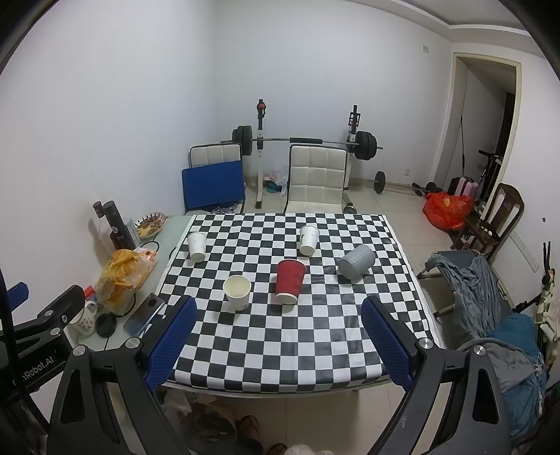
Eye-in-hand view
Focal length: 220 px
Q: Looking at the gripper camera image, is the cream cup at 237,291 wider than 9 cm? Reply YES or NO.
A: NO
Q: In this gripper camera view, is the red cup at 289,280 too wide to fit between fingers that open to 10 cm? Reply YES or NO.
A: NO
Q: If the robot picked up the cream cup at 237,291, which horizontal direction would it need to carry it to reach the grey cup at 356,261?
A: right
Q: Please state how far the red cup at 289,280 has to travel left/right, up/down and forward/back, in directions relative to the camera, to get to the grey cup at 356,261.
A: 21.6 cm to the right, 4.7 cm up, 4.8 cm forward
